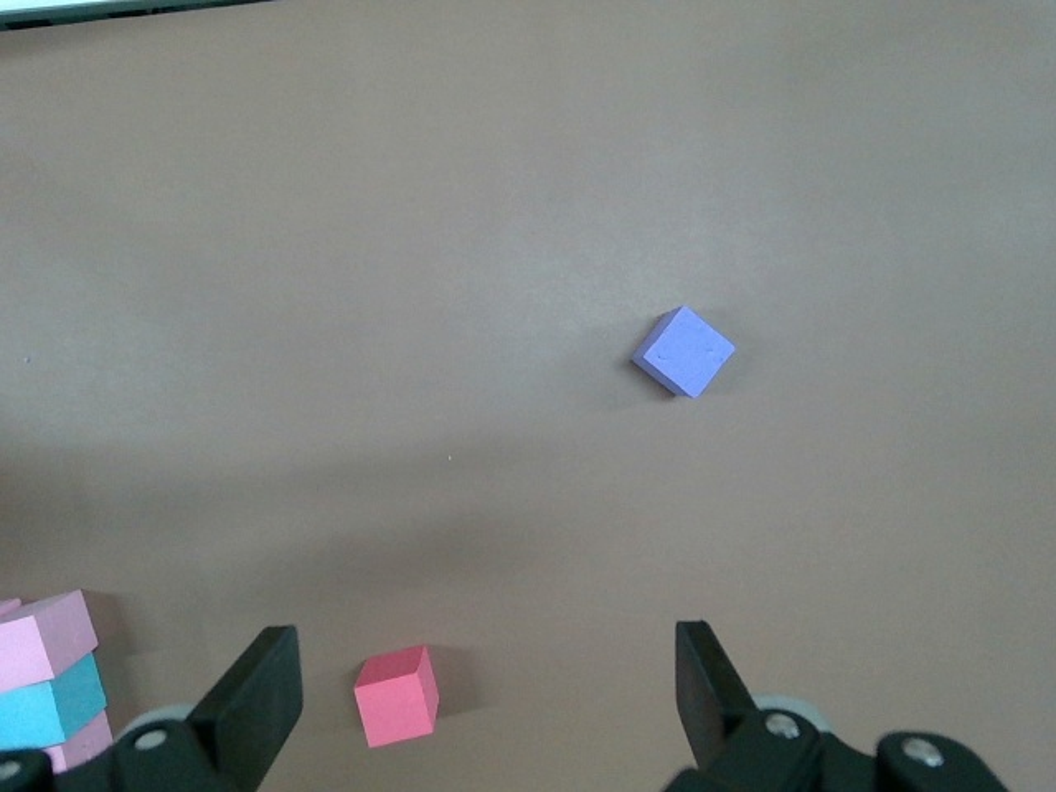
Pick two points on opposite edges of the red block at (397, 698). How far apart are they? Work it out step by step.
Actual span ≈ 7.9 cm
Edge pixels: (387, 654), (408, 739)
Span in pixels = √((408 - 387)² + (739 - 654)²) = 88 px
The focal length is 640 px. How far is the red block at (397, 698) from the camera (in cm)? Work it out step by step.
Depth = focal length × actual span / span in pixels = 640 × 7.9 / 88 = 57.5 cm
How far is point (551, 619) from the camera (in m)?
0.633
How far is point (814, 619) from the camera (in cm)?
63.8
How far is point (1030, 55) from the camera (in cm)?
60.9
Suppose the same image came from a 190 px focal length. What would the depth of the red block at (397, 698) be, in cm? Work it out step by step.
Depth = focal length × actual span / span in pixels = 190 × 7.9 / 88 = 17.1 cm
